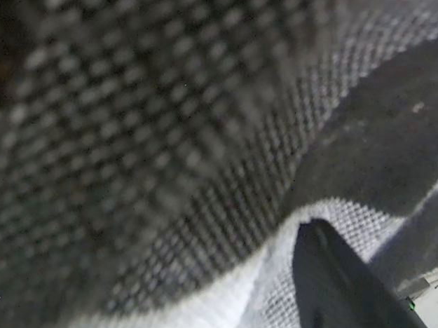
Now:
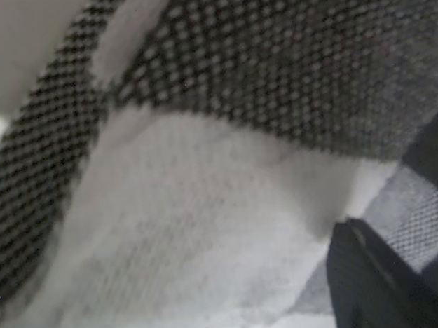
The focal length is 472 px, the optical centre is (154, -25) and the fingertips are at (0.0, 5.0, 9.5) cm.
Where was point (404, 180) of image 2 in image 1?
[301, 216]
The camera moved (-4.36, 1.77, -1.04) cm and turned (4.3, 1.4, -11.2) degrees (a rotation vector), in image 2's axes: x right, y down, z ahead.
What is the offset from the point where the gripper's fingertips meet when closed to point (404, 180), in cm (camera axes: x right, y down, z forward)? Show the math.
In image 1: (301, 216)
Lens distortion: small
Without the rotation = (301, 216) rotated by (-4.3, -1.4, 11.2) degrees = (240, 285)
Parallax in x = 240 - 404 = -164 px
Pixels from centre = 240 - 154 = 86 px
Depth = (focal length * move right - pixels from centre * move ahead) / parallax = (472 * (-4.36) - 86 * (-1.04)) / (-164) = (-2057.92 - (-89.44)) / (-164) = -1968.48 / (-164) = 12.0 cm
Right of the camera ≈ 6.4 cm
Down from the camera ≈ 4.9 cm
Offset = (right, down, depth) - fingertips = (6.4, 4.9, 12.0) - (0.0, 5.0, 9.5) = (6.4, -0.1, 2.5) cm
Would the fingertips close on that exact spot? no
